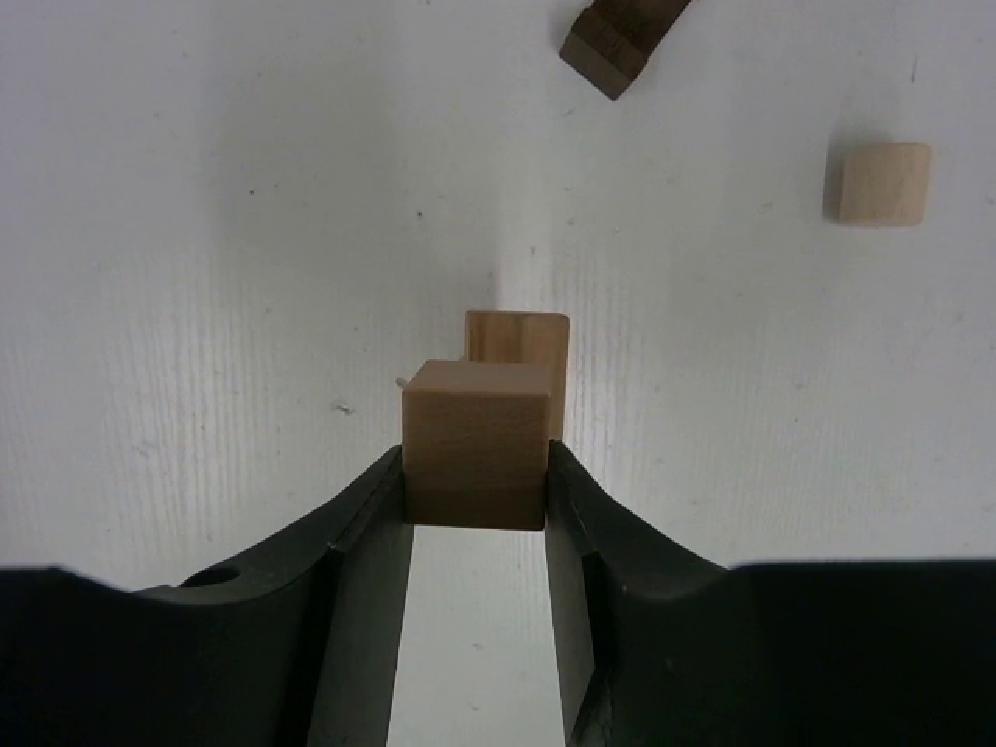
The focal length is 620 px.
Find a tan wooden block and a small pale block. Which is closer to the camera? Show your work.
Tan wooden block: at (475, 419), depth: about 13.0 cm
Small pale block: at (887, 178), depth: about 23.6 cm
Depths: 13.0 < 23.6
Closer: tan wooden block
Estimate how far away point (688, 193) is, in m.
0.258
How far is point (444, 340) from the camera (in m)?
0.262
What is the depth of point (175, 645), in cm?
4.6
